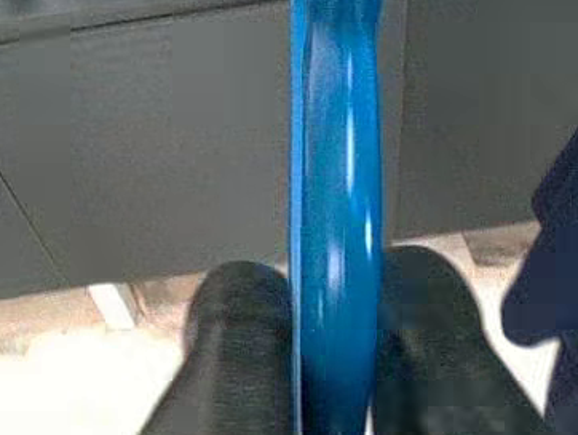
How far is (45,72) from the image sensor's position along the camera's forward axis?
53.4cm

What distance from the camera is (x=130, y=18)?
509 millimetres

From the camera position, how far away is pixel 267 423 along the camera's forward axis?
0.210 feet

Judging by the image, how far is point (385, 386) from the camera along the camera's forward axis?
76 mm

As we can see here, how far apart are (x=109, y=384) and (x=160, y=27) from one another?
0.588 metres

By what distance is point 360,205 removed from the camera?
7.6cm

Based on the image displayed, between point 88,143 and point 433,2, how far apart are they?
32.2cm

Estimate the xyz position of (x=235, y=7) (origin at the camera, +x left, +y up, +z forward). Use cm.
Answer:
(4.1, 16.1, 51.0)

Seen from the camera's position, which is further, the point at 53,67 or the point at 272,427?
the point at 53,67

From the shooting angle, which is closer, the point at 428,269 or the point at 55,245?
the point at 428,269

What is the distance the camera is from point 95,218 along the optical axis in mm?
683

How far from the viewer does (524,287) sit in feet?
1.199

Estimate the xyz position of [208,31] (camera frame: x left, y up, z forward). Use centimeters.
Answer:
(6.3, 14.5, 51.8)

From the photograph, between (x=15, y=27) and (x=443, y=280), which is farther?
(x=15, y=27)

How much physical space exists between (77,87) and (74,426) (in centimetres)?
53.9

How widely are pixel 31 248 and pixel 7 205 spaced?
0.073 m

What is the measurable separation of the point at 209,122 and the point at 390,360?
530 millimetres

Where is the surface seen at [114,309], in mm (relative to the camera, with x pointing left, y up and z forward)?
(253, -134, 936)

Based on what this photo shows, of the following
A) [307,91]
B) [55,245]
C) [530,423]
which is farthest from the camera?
[55,245]

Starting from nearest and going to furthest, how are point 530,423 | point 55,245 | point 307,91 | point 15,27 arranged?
1. point 530,423
2. point 307,91
3. point 15,27
4. point 55,245

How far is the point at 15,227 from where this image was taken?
0.685 meters

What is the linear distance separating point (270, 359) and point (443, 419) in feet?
0.069

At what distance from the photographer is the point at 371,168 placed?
7.8cm
